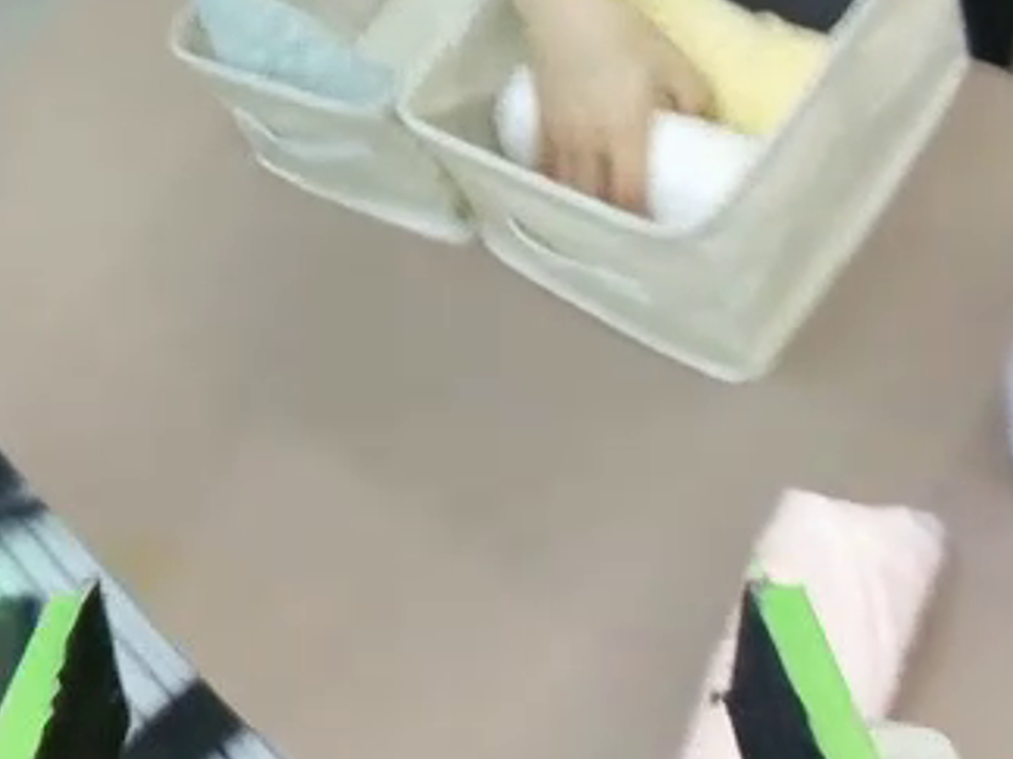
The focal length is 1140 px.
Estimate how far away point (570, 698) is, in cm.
56.8
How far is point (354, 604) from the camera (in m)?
0.649
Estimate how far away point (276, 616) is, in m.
0.667
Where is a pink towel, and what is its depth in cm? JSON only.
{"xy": [870, 560], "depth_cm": 47.6}
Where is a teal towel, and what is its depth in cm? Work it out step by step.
Pixel: (257, 35)
Endpoints: (246, 71), (291, 7)
Span in the image = √((291 − 246)² + (71 − 7)²) = 78 px
Real span ≈ 5.1 cm
Depth = focal length × real span ÷ span in the image = 1140 × 5.1 ÷ 78 = 74.5 cm
